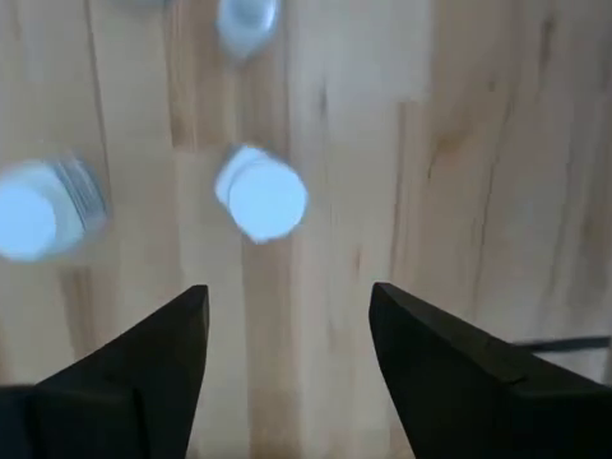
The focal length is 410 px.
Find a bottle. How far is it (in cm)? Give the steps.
Pixel: (267, 203)
Endpoints: (225, 166), (297, 224)
Span in pixels = sqrt((297 - 225)^2 + (224 - 166)^2) = 92 px
Real span: about 5.1 cm
Distance from the camera = focal length * real span / span in pixels = 410 * 5.1 / 92 = 22.7 cm
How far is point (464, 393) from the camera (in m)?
0.066
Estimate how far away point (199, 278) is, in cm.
30.5
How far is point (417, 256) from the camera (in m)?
0.315
